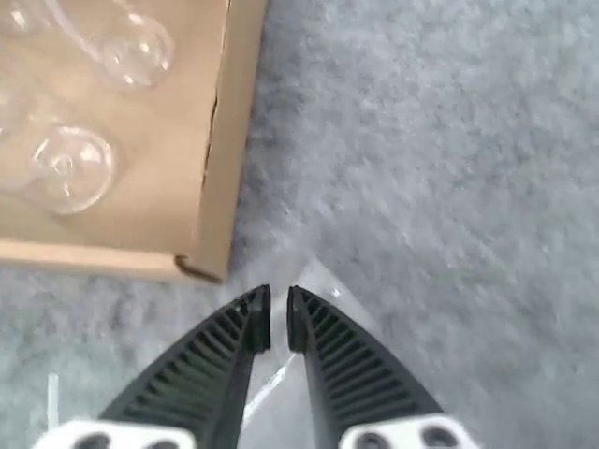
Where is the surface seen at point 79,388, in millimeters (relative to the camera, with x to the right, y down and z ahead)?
(-88, 63, 163)

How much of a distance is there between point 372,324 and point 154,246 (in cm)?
9.2

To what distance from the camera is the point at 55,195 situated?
0.18 metres

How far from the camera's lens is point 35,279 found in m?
0.17

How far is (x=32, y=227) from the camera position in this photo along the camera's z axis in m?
0.18

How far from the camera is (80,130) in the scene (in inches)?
7.20

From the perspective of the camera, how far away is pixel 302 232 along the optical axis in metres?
0.17

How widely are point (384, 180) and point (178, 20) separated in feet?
0.38

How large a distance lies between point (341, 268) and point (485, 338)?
58 millimetres

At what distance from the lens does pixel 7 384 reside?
16.5 centimetres

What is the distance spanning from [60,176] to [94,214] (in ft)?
0.08

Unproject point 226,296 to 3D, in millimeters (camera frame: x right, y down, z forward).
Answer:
(-32, 27, 164)

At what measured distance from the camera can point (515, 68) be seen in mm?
170

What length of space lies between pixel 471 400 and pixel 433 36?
5.60 inches

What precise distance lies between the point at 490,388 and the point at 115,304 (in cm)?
14.5

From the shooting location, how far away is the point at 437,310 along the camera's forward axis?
0.16 metres

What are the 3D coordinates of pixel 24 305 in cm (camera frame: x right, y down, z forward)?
(-11.4, 3.2, 17.1)

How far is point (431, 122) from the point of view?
16.9 cm
